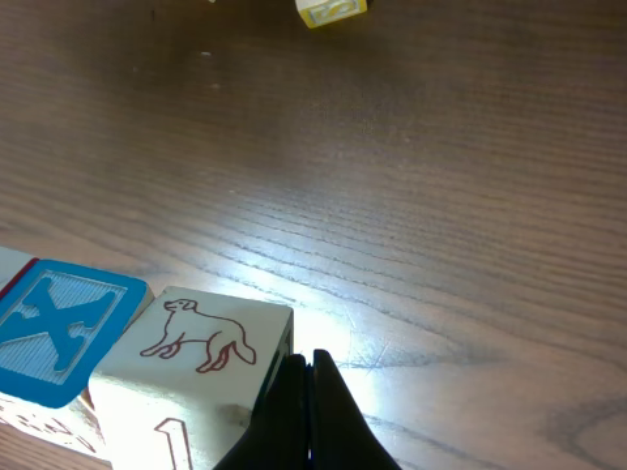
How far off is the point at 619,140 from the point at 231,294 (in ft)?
0.696

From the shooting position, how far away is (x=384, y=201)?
224mm

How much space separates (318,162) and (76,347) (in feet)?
0.526

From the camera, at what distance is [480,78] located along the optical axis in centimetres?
20.6

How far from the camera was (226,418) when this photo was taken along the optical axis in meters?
0.079

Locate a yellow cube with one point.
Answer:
(332,11)

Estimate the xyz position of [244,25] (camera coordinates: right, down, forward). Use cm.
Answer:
(-3.6, -11.1, 22.1)

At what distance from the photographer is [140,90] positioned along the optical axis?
0.780 ft

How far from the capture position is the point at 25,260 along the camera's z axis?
10.7cm

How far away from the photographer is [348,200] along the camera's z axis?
22.8 centimetres

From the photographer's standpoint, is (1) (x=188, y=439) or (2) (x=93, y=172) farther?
(2) (x=93, y=172)

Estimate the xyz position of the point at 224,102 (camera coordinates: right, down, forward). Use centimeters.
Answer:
(-4.9, -7.3, 23.0)

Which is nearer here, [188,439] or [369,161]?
[188,439]

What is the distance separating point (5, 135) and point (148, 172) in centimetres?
10.3

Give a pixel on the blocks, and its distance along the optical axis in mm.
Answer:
(54, 332), 93 mm

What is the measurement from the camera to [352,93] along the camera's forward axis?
0.217 m

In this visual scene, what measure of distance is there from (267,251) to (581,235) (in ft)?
0.527

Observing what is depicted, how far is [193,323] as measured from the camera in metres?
0.094

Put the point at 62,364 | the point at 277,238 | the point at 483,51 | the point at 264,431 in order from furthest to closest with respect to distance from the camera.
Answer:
the point at 277,238
the point at 483,51
the point at 62,364
the point at 264,431
